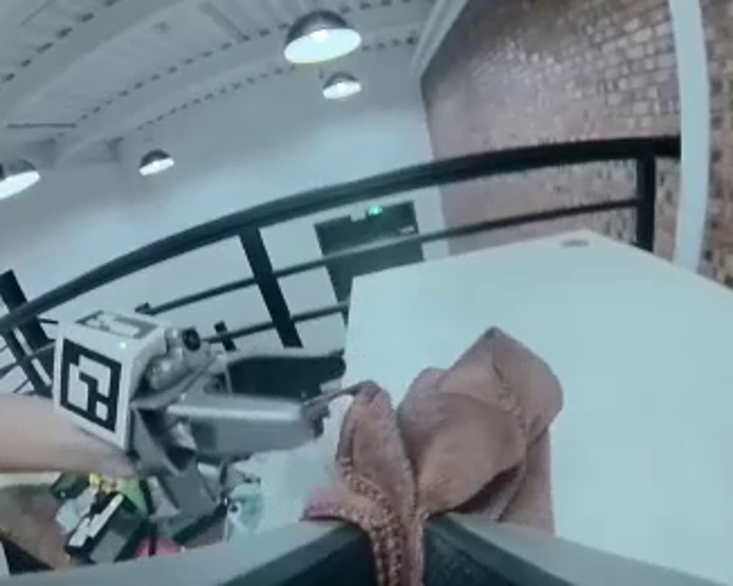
I'd like the distance from the camera to the point at (419,212). (in meters) A rough figure will do. Answer in a sentence.

As far as I can tell, the point at (419,212) is 6.2m from the camera.

What's the length of the vector from the point at (648,106) to the point at (408,126)? (in meters) A rough figure will do. Answer in a sentence.

The distance of the point at (648,106) from the point at (408,126) is about 4.7m.

From the camera, how far is the point at (648,106)? (in meters) A rough figure will do. Answer in a sentence.

The estimated depth of the point at (648,106) from the camera is 1.0m.

Depth to the point at (189,153), please. (in meters) A rough figure will do. Tell me briefly.

The point at (189,153) sits 5.3m from the camera.

In this picture, how far from the camera is the point at (408,126)? (in meters) A rough figure will do. Answer in a sentence.

Relative to the camera, the point at (408,126) sits at a depth of 5.3m.

